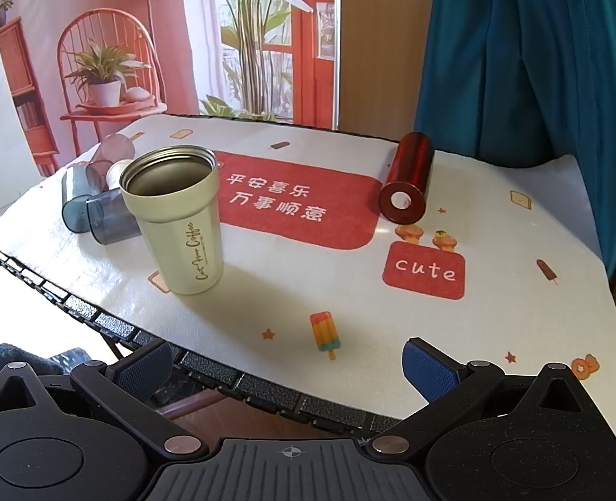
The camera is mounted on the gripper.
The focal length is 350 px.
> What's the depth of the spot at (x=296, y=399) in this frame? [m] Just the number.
0.270
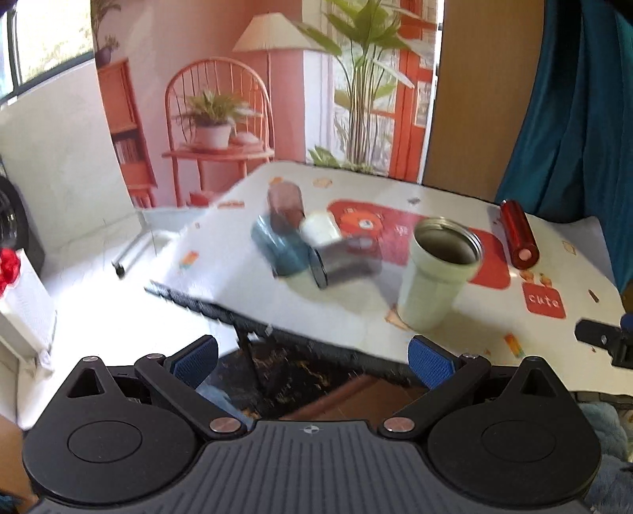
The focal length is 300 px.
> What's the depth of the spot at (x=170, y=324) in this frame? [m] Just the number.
0.995
